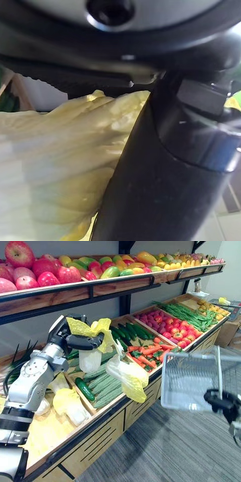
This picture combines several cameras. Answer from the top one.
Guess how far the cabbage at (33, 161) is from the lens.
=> 3.6 in
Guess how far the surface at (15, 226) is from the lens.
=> 3.0 in
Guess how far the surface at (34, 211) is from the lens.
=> 3.1 in
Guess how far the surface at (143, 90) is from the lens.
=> 4.4 in
